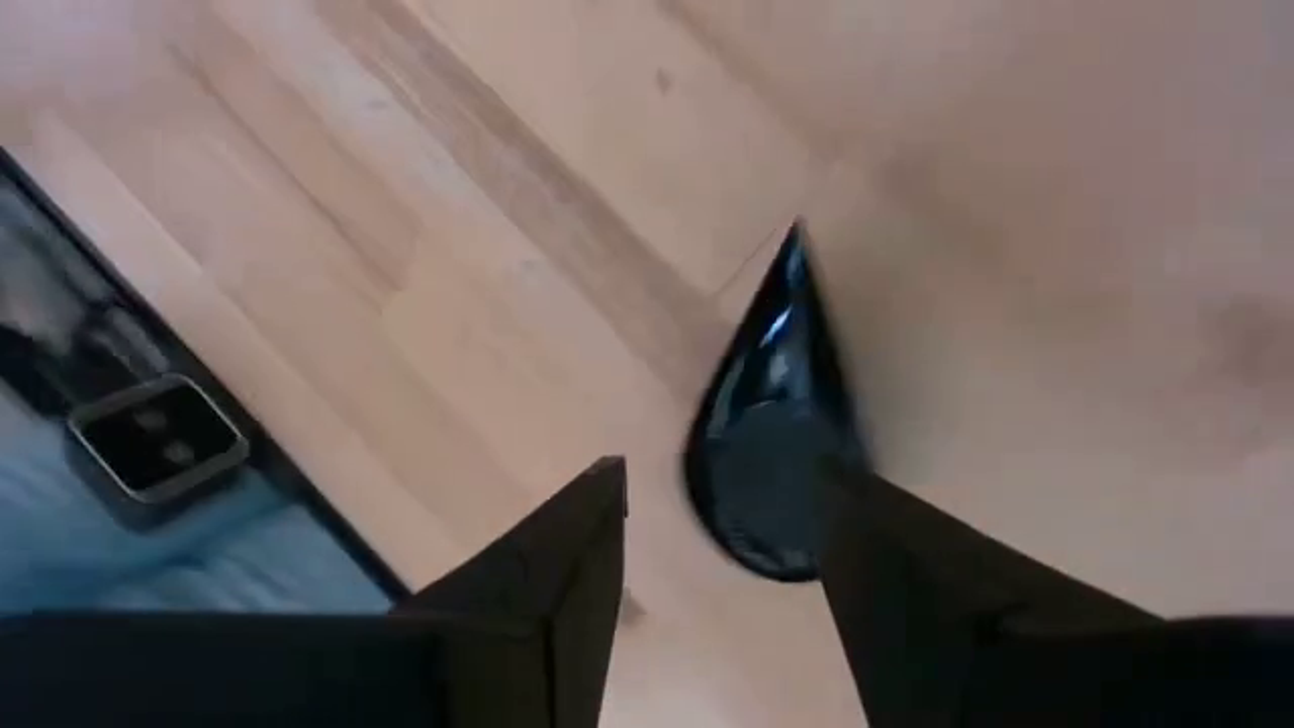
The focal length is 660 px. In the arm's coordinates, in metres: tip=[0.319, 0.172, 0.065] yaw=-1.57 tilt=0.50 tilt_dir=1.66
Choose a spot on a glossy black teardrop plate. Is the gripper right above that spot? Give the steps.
Glossy black teardrop plate: at (767, 433)
Where the gripper would land: (800, 372)
Error right in the picture ≈ -0.007 m
Error up in the picture ≈ -0.017 m
Picture right, in the arm's axes = (cos(yaw), sin(yaw)) = (cos(-1.57), sin(-1.57)) = (0.001, -1.000)
Picture up, in the arm's axes = (-sin(yaw), cos(yaw)) = (1.000, 0.001)
Move = error right * picture right + error up * picture up = -0.007 * (0.001, -1.000) + (-0.017) * (1.000, 0.001) = (-0.017, 0.007) m
Target = tip + move = (0.319, 0.172) + (-0.017, 0.007) = (0.302, 0.179) m
Length of the move = sqrt((-0.017)^2 + 0.007^2) = 0.018 m
Lined up (within 0.02 m)? 0.018 < 0.02, so yes
